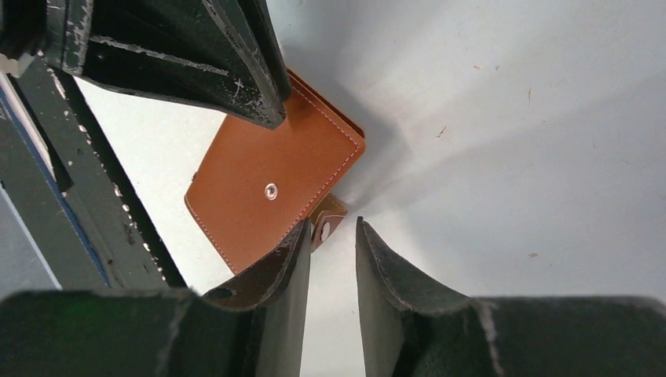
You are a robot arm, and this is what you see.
How far does the hand need to go straight ahead to be even with the card holder at (x=269, y=173)?
1) 7.8 cm
2) 1.9 cm
3) 3.9 cm
4) 15.6 cm
-> 3
Lateral offset, tool tip to the card holder at (x=269, y=173)?
1) right 3.3 cm
2) left 3.3 cm
-> 2
